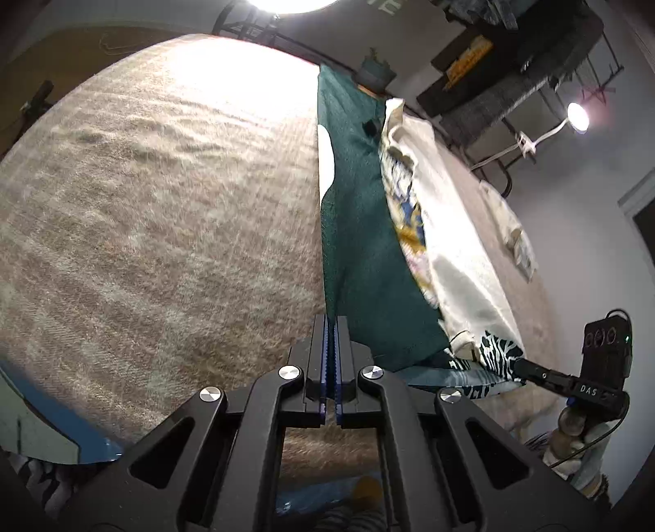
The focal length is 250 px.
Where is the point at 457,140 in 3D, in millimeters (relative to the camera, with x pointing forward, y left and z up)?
(732, -448, 420)

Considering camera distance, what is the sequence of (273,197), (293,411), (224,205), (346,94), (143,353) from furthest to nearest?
(346,94)
(273,197)
(224,205)
(143,353)
(293,411)

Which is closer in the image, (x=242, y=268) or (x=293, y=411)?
(x=293, y=411)

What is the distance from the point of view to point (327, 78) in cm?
38.5

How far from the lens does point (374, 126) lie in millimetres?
332

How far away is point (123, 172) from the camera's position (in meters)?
0.14

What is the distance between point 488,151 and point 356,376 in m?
1.93

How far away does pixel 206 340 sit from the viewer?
12.5cm

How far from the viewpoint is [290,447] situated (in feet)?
0.37

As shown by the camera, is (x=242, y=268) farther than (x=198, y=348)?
Yes

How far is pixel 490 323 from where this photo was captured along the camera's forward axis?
23.9 centimetres

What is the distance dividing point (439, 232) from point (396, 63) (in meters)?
1.33

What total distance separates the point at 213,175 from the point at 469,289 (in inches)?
10.91

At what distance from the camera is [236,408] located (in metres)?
0.07

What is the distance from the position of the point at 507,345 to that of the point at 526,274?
412mm

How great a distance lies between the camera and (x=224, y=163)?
18.8 centimetres

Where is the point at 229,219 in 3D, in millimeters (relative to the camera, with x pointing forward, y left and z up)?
(167, 70, 30)
